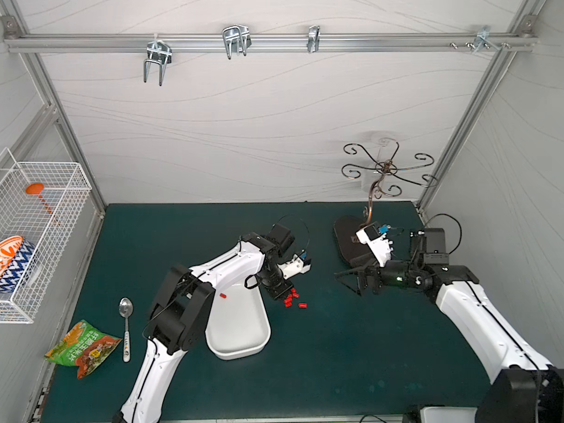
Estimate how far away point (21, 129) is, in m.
0.844
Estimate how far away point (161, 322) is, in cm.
58.5
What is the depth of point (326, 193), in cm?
122.0
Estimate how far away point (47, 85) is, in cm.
89.7
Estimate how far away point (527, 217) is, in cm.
81.7
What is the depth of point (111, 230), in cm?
118.9
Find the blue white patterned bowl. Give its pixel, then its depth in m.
(18, 274), 0.596 m
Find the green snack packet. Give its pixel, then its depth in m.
(84, 347), 0.858 m
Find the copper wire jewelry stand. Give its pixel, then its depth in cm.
(386, 171), 88.1 cm
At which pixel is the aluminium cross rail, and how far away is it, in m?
(14, 41), 0.779 m
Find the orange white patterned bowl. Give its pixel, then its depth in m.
(2, 270), 0.584 m
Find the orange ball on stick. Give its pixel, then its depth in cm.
(34, 189), 80.0 cm
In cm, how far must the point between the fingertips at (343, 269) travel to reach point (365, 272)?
10.0
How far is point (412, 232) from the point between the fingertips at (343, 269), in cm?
18.7
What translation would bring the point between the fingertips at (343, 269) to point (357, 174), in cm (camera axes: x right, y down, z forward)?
4.2, -23.6, 2.6
